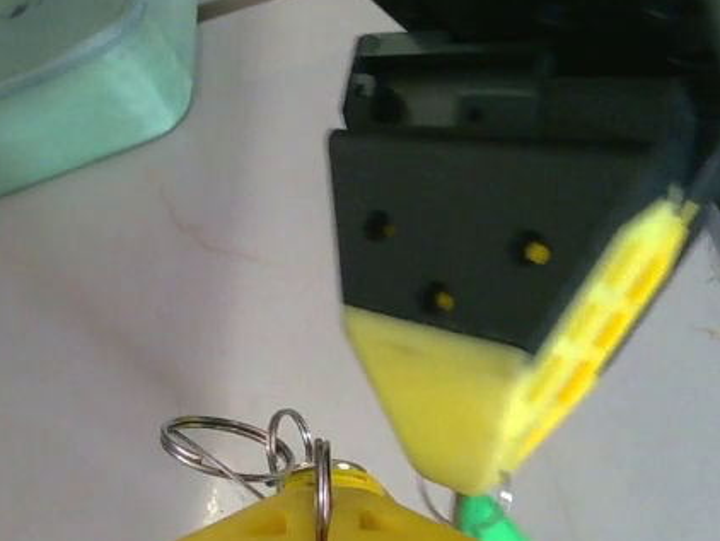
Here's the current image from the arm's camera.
1. Tell me the distance from the camera to the spot at (x=12, y=424). Use cm. Answer in a sentence.
In this image, the depth of the spot at (x=12, y=424) is roughly 36.8 cm.
2. Estimate the camera's range to the spot at (x=74, y=113). Use cm. Answer in a sentence.
The estimated depth of the spot at (x=74, y=113) from the camera is 47.4 cm.
3. Identify the one closer to the camera: the spot at (x=40, y=183) or the spot at (x=606, y=482). Answer in a sentence.
When the spot at (x=40, y=183) and the spot at (x=606, y=482) are compared by distance to the camera, the closer is the spot at (x=606, y=482).
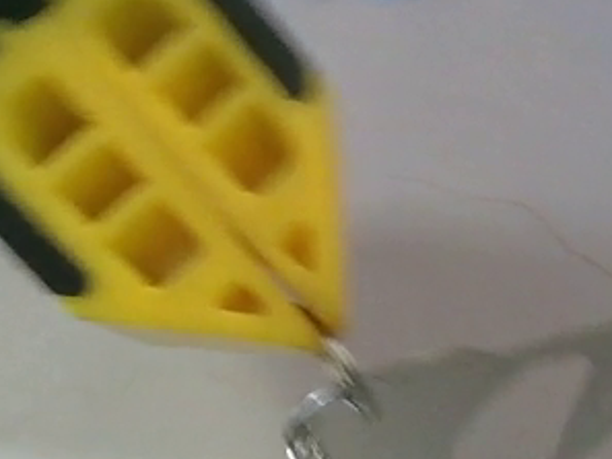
4. Tell me the distance from the camera to the spot at (x=221, y=182). Use cm. Answer in a sentence.
In this image, the depth of the spot at (x=221, y=182) is roughly 11.7 cm.
5. Estimate the camera's range to the spot at (x=97, y=101). Use cm. Answer in a sentence.
The estimated depth of the spot at (x=97, y=101) from the camera is 11.4 cm.
6. Identify the one closer to the camera: the spot at (x=75, y=441) or the spot at (x=466, y=136). Answer in a sentence.
When the spot at (x=75, y=441) and the spot at (x=466, y=136) are compared by distance to the camera, the closer is the spot at (x=75, y=441).
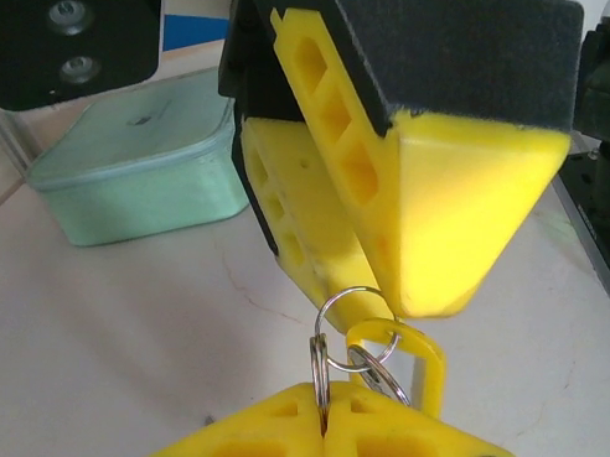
7. Tell me the distance from the camera to the spot at (x=265, y=62). Use cm. Answer in a sentence.
In this image, the depth of the spot at (x=265, y=62) is roughly 13.2 cm.
8. Estimate the camera's range to the spot at (x=237, y=380). Use cm. Answer in a sentence.
The estimated depth of the spot at (x=237, y=380) from the camera is 34.9 cm.
9. Identify the one closer to the camera: the spot at (x=376, y=302) or the spot at (x=48, y=141). Answer in a sentence.
When the spot at (x=376, y=302) and the spot at (x=48, y=141) are compared by distance to the camera, the closer is the spot at (x=376, y=302).
